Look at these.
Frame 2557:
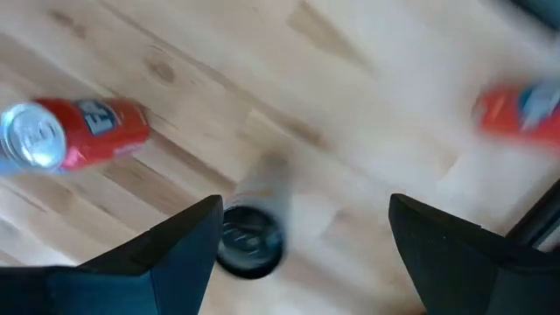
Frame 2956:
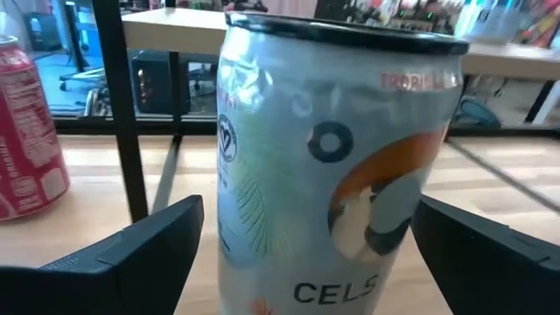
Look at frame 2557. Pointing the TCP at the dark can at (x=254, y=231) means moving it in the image down.
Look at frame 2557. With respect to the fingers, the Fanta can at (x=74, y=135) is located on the left.
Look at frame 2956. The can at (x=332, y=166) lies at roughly 5.3cm from the camera.
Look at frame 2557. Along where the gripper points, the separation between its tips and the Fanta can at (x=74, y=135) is 12.2cm.
